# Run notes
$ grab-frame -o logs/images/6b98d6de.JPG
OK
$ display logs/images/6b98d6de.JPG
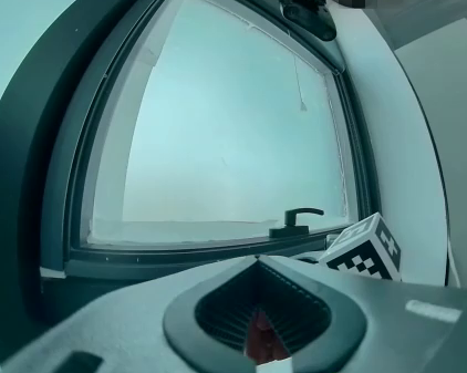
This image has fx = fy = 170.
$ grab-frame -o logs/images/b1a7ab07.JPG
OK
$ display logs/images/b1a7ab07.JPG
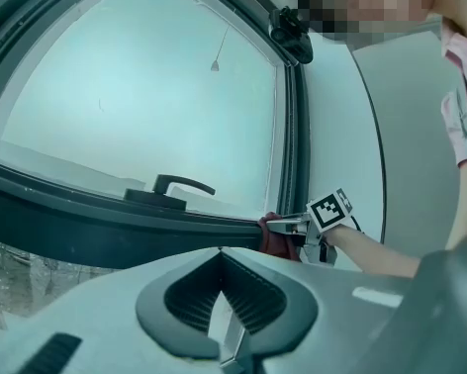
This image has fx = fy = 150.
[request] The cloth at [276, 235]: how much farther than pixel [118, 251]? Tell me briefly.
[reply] About 0.187 metres.
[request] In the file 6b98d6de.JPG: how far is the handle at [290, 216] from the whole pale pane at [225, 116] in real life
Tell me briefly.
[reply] Around 0.273 metres.
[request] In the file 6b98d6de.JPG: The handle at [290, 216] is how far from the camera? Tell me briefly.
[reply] It's 0.372 metres away.
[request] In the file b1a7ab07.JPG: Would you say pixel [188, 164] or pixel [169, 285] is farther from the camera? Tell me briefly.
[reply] Pixel [188, 164] is deeper.
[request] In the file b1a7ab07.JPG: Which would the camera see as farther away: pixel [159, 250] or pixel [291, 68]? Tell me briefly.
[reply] Pixel [291, 68] is more distant.
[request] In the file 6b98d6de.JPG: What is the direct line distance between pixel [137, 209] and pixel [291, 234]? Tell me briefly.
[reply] ~0.309 metres
